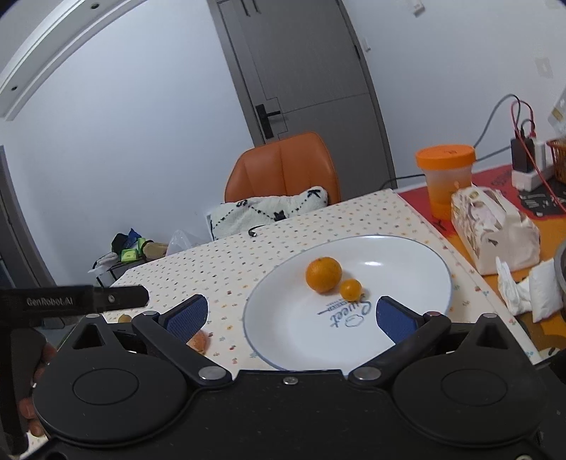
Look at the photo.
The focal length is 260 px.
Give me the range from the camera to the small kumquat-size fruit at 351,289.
26.0 centimeters
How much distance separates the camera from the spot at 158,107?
151.6 centimeters
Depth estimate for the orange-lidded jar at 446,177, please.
33.5 centimeters
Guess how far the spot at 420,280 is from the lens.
24.0 centimeters
